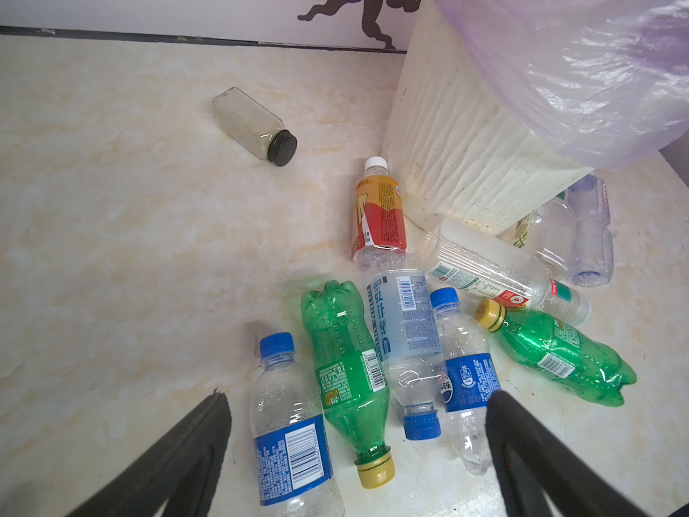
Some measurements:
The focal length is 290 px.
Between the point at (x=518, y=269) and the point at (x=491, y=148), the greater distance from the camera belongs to the point at (x=518, y=269).
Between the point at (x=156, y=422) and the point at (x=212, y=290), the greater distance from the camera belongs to the point at (x=212, y=290).
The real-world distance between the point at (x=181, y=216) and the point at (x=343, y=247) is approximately 18.8 cm.
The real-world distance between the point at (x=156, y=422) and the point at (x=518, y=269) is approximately 38.0 cm.
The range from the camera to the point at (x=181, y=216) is 33.1 cm.
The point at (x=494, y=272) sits 30.8 cm from the camera.
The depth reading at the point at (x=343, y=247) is 35.1 cm.
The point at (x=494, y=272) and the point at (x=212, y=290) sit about 30.0 cm from each other.
